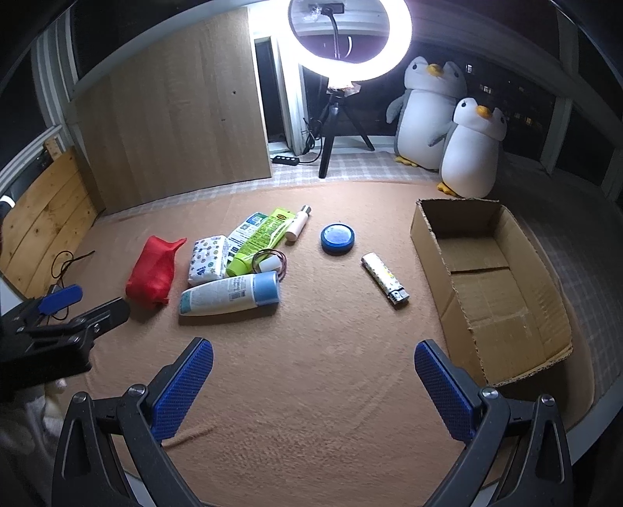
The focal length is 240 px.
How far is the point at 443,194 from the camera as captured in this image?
0.411 meters

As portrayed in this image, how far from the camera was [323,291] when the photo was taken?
0.303 meters

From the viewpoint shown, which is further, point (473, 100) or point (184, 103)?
point (184, 103)

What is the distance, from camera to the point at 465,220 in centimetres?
32.0

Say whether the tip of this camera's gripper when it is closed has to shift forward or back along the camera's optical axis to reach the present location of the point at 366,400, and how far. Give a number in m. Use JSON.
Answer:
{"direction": "forward", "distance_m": 0.087}

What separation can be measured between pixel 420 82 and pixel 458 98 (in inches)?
3.38

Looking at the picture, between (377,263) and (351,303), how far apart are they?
0.218 ft

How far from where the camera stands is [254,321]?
11.24 inches

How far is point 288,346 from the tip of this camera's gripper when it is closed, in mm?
144

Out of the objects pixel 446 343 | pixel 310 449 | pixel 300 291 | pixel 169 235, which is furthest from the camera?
pixel 169 235

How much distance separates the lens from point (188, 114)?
1.260ft

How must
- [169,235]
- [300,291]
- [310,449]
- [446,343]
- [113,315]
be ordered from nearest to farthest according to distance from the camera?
[113,315] < [310,449] < [446,343] < [300,291] < [169,235]

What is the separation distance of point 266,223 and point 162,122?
367 millimetres

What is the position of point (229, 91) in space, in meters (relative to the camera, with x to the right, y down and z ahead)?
(-0.168, -0.359, 0.362)

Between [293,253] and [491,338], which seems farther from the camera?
[293,253]

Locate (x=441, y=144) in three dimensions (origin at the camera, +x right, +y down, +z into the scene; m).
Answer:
(0.254, -0.251, 0.381)

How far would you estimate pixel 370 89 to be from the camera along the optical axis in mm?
483

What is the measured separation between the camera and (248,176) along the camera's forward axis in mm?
494

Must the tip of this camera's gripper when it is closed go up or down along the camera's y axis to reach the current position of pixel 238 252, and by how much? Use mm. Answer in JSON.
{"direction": "up", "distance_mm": 63}

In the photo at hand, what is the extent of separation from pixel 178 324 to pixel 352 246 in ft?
0.885

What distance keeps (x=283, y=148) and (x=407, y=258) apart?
439 mm

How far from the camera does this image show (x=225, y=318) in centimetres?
29.0

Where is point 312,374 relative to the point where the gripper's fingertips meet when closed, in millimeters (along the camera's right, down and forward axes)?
(-2, 73, 111)

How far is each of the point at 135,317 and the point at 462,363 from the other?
443 mm

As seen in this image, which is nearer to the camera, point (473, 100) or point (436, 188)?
point (473, 100)

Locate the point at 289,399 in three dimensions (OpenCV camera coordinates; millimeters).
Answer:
(-24, 133, 224)

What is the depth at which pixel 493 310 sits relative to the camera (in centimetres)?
24.9
